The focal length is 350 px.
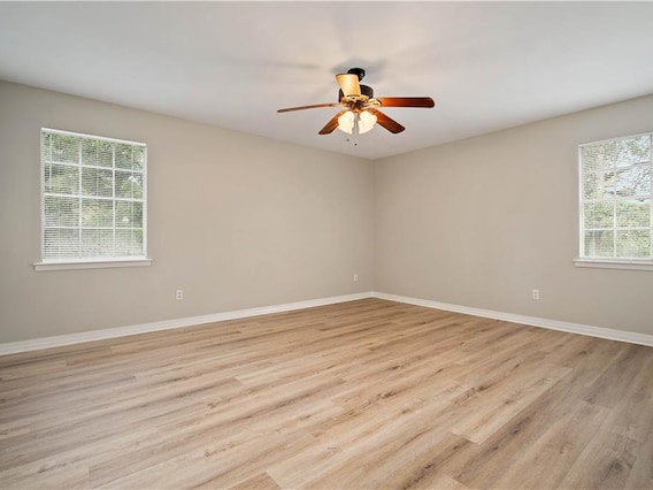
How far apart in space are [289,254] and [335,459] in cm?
392

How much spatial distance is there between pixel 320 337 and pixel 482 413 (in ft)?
6.77

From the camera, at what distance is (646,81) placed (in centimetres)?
331

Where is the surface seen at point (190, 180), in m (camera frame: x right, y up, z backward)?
(-1.77, 0.84, -4.55)

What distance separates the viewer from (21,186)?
352cm

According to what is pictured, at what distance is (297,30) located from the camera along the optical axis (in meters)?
2.55

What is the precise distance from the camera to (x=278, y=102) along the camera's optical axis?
3888 millimetres

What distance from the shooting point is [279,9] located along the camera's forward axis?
2322 millimetres

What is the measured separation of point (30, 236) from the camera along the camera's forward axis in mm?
3567

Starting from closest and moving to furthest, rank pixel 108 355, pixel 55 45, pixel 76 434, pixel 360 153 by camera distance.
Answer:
pixel 76 434 < pixel 55 45 < pixel 108 355 < pixel 360 153

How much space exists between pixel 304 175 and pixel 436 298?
2958 millimetres

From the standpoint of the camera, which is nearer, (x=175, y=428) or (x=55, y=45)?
(x=175, y=428)

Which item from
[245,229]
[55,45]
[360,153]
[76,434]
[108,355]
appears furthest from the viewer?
[360,153]

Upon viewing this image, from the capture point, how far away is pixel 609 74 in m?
3.17

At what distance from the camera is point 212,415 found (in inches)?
88.2

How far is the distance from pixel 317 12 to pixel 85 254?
11.4 ft

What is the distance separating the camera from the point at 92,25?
253cm

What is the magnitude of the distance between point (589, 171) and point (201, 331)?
198 inches

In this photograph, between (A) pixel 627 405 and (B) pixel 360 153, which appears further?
(B) pixel 360 153

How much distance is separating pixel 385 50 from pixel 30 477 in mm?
3450

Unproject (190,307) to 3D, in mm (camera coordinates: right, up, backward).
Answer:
(-1769, -814, -4554)

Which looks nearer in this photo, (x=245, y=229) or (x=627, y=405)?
(x=627, y=405)

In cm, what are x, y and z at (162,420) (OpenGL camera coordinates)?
(-102, -109, -219)
